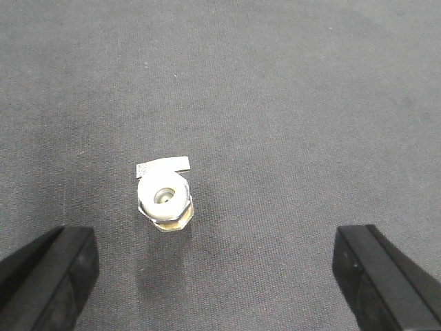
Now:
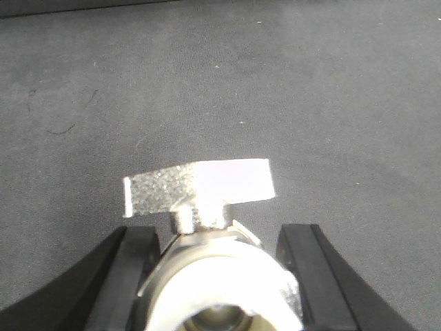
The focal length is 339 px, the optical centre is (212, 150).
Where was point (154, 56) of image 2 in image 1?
out of view
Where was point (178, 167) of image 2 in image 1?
moved
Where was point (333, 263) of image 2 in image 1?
on the gripper
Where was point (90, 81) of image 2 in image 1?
out of view
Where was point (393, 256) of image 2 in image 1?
[355, 93]
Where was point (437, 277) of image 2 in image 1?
[395, 110]
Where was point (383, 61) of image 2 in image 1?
out of view
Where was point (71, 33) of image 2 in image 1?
out of view
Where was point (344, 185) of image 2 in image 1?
[312, 33]
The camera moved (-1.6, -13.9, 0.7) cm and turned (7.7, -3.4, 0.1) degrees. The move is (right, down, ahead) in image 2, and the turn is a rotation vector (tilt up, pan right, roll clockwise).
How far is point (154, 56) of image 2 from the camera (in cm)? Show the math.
Match in image 1: out of view, so can't triangulate
Estimated depth: about 58.3 cm
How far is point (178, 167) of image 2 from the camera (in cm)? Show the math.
Match in image 1: it moved, so can't triangulate
Estimated depth: about 10.8 cm
